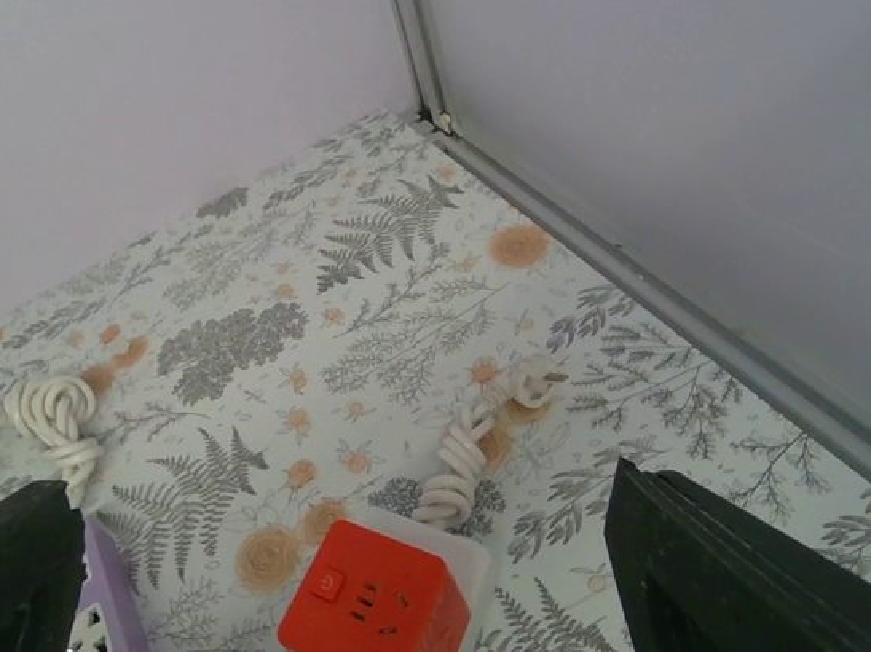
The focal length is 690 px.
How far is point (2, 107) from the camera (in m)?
0.57
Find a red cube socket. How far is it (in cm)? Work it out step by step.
Pixel: (374, 604)
Opposite edges: (300, 585), (458, 585)
Size in pixels = 458 - 300 = 158 px
True size ≈ 6.9 cm
Depth = focal length × true size / size in pixels = 690 × 6.9 / 158 = 30.1 cm
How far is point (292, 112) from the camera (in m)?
0.69
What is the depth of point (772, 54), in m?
0.34
